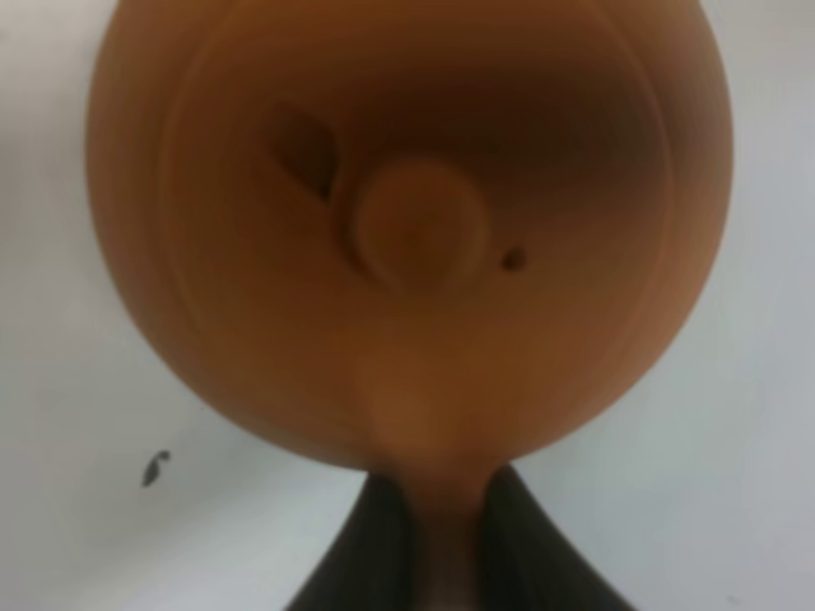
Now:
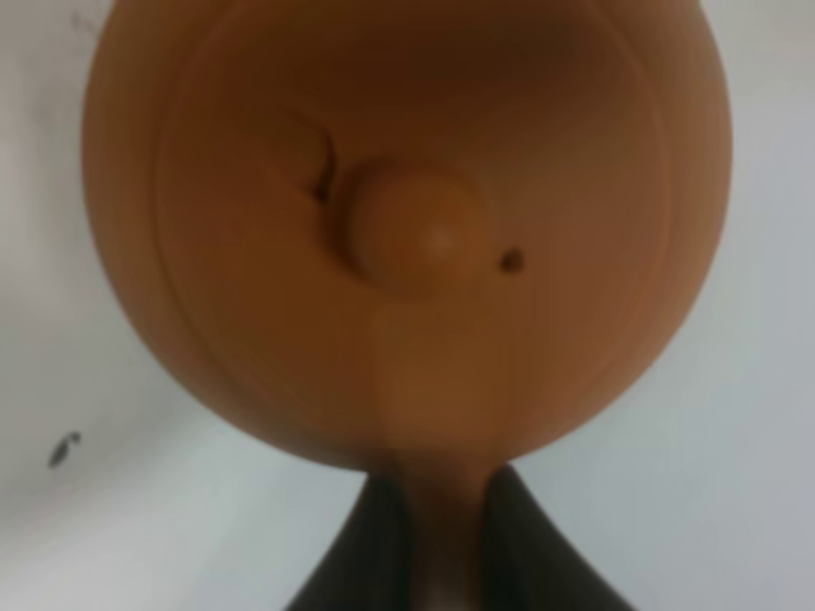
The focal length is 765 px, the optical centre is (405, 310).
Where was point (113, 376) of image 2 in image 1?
[192, 395]
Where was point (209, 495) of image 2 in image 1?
[308, 507]
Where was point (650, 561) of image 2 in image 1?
[782, 541]
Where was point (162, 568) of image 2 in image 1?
[272, 581]
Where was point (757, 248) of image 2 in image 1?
out of view
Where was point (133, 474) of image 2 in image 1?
[227, 488]
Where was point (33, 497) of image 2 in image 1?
[133, 514]
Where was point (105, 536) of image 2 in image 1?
[209, 550]
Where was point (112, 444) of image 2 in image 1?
[202, 461]
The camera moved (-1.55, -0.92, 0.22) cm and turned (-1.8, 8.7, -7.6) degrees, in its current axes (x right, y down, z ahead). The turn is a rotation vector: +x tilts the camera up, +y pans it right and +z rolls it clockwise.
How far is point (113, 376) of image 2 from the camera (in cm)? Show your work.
Same point in image 1: (192, 395)
Lens distortion: small
Corrected for the turn = (192, 395) rotated by (1.8, -8.7, 7.6) degrees = (53, 337)
Disparity in x = 53 - 113 = -60 px
Pixels from centre = 53 - 405 = -352 px
Depth = (focal length * move right - pixels from centre * move ahead) / disparity = (765 * (-1.55) - (-352) * 0.22) / (-60) = (-1185.75 - (-77.44)) / (-60) = -1108.31 / (-60) = 18.5 cm
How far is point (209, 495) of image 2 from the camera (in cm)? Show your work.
Same point in image 1: (308, 507)
Lens distortion: small
Corrected for the turn = (308, 507) rotated by (1.8, -8.7, 7.6) degrees = (164, 465)
Disparity in x = 164 - 209 = -45 px
Pixels from centre = 164 - 405 = -241 px
Depth = (focal length * move right - pixels from centre * move ahead) / disparity = (765 * (-1.55) - (-241) * 0.22) / (-45) = (-1185.75 - (-53.02)) / (-45) = -1132.73 / (-45) = 25.2 cm
